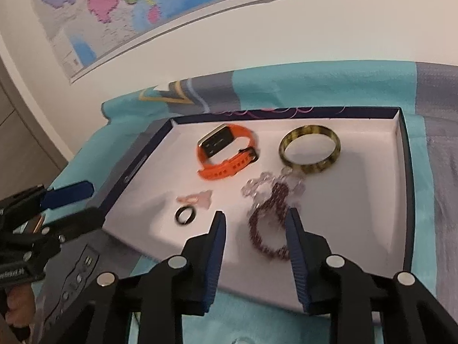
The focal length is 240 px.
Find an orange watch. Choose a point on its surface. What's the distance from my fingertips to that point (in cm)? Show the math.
Where the fingertips would meet: at (256, 224), depth ≈ 12.9 cm
Orange watch: at (225, 134), depth ≈ 27.6 cm
Forward = object depth − fingertip depth = 27.6 − 12.9 = 14.7 cm
Right of the fingertips ≈ -3.5 cm
Down from the fingertips ≈ -6.5 cm
Total distance = √(forward² + right² + down²) = √(14.7² + (-3.5)² + (-6.5)²) = 16.4 cm
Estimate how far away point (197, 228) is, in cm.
21.0
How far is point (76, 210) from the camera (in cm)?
29.8
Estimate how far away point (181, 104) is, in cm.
41.8
